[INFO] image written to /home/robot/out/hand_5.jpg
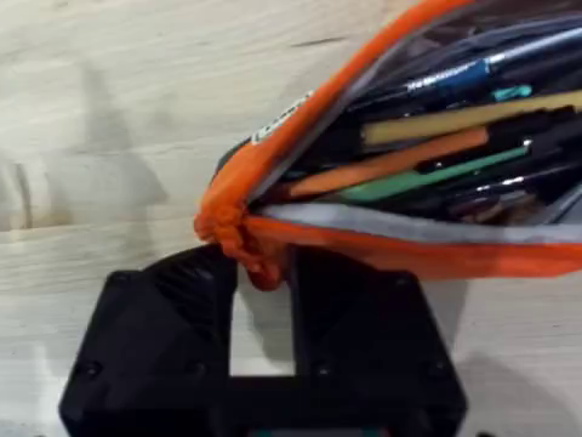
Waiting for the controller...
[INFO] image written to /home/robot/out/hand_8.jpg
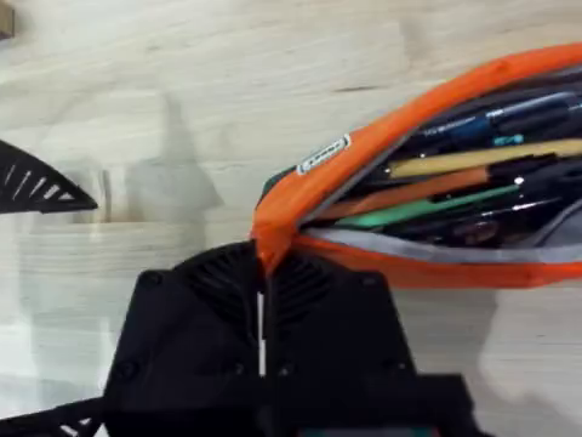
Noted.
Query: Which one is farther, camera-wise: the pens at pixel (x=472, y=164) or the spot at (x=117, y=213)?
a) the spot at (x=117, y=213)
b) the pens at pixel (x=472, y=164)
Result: a
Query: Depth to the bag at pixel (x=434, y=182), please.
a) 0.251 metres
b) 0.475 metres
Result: a
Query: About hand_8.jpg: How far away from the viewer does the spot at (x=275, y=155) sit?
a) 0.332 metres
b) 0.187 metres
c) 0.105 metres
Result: a
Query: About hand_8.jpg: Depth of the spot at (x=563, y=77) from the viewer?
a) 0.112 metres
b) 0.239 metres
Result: b
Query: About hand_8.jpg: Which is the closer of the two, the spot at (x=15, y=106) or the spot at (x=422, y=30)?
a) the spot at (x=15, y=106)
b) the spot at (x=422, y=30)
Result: b
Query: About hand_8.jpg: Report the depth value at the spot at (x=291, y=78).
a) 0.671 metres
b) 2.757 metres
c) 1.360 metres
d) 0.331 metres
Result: d
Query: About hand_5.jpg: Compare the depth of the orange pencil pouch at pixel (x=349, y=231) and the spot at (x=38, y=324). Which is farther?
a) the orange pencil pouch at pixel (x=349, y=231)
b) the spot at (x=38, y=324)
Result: b
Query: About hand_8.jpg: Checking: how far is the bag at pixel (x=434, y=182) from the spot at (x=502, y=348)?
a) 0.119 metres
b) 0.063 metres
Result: a
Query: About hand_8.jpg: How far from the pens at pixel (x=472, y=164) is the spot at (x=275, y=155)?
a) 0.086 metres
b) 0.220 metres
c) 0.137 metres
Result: c
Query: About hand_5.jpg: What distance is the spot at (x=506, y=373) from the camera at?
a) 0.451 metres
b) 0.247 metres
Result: b
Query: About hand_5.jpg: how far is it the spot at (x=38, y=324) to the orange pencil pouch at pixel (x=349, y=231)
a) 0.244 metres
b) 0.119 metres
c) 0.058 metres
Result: a
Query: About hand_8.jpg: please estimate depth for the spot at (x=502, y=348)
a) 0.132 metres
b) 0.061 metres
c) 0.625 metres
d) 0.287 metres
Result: d
